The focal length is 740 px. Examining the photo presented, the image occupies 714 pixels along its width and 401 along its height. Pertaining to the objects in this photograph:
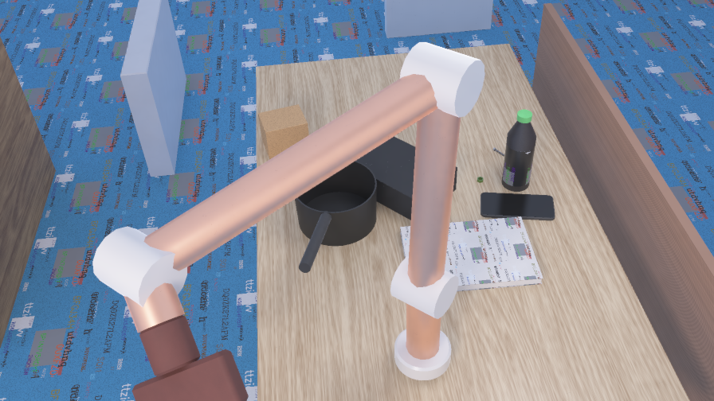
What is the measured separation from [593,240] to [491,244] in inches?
8.24

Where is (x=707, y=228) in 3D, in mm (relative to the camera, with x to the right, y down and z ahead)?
(1232, 100, 2589)

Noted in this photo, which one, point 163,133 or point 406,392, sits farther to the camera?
point 163,133

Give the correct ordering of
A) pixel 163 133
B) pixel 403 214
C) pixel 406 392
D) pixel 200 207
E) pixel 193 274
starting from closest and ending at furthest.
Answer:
1. pixel 200 207
2. pixel 406 392
3. pixel 403 214
4. pixel 193 274
5. pixel 163 133

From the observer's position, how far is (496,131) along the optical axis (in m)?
1.755

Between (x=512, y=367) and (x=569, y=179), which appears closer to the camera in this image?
(x=512, y=367)

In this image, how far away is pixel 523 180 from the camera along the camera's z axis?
5.162 ft

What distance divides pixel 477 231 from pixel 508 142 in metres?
0.200

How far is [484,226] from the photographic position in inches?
58.91

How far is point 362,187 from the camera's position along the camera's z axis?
62.08 inches

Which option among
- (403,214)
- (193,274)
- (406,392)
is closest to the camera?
(406,392)

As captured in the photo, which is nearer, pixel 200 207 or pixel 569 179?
pixel 200 207

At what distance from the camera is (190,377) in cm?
84.0

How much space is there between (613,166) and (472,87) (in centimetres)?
84.3

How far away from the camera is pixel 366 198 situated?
1.587m

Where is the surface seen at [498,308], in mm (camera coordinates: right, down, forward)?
(261, 199, 1359)

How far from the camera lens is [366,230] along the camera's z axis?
1.501 meters

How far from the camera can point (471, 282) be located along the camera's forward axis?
1387 millimetres

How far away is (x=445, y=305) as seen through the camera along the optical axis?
3.778ft

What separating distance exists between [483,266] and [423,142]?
20.52 inches

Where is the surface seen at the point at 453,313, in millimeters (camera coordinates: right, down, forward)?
(178, 208, 1356)

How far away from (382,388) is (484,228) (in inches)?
16.56

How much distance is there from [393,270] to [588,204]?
0.454 meters
